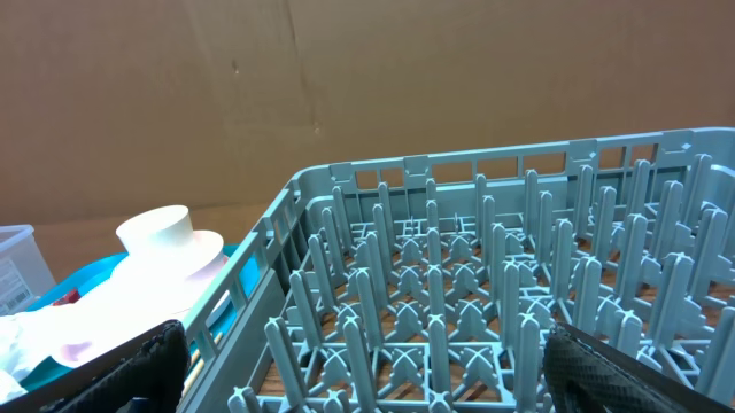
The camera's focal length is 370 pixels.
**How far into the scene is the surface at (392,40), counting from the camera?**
Approximately 20.2 inches.

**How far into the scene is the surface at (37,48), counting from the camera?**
Approximately 22.5 inches.

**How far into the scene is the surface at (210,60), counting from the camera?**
Approximately 21.7 inches.

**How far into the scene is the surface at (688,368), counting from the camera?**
Approximately 10.1 inches.

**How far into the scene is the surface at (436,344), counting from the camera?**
Approximately 8.6 inches.

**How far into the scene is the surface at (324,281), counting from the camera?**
Approximately 13.9 inches.

